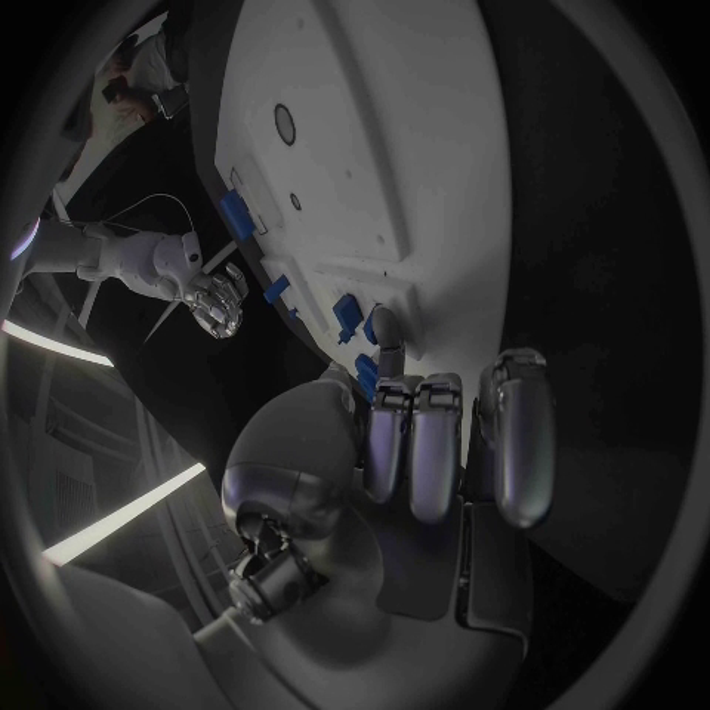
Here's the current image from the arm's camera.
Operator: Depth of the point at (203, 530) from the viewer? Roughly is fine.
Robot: I'd say 1387 mm.
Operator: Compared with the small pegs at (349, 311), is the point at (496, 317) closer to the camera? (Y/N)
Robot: Y
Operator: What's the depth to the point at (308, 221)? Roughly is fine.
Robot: About 138 mm.
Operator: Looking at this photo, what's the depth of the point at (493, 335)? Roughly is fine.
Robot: Around 89 mm.
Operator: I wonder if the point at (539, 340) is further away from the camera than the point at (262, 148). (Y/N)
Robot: N
